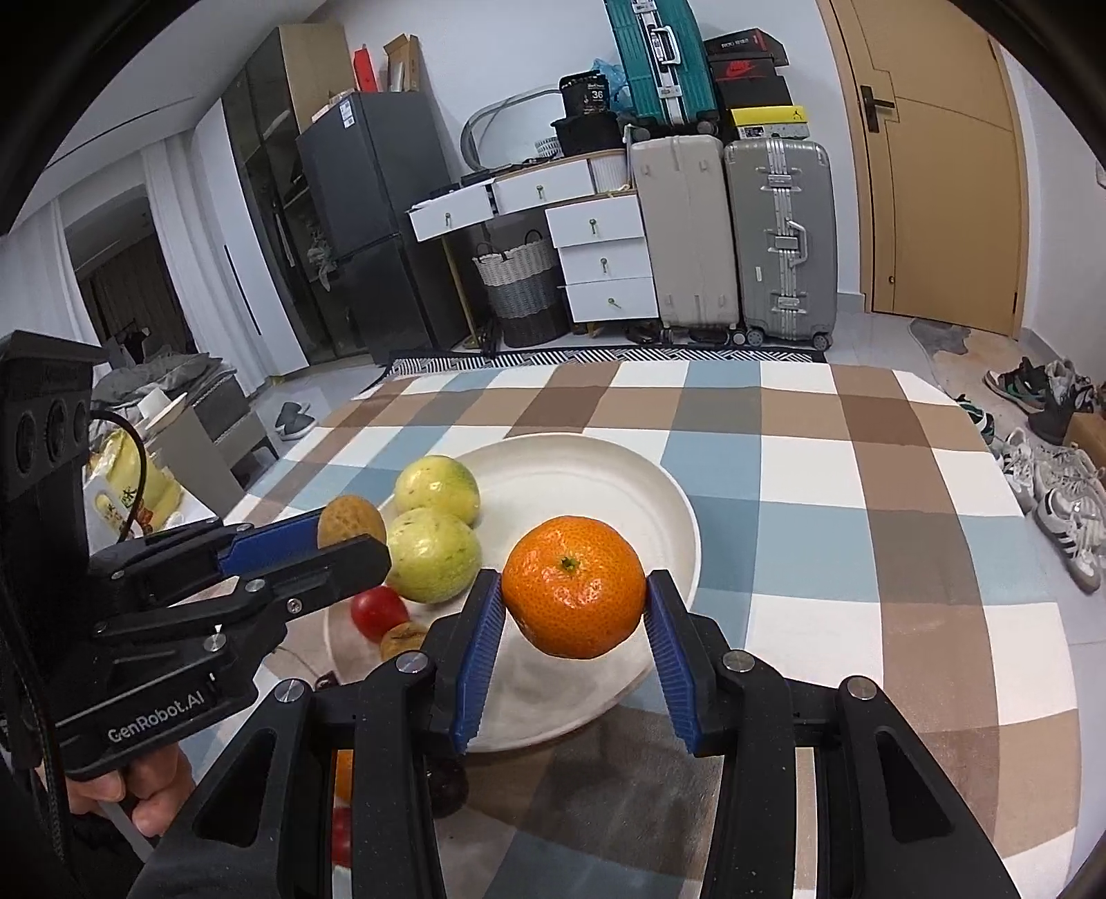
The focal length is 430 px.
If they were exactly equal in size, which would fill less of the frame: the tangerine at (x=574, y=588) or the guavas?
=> the guavas
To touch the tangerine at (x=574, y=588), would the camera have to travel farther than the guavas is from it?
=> no
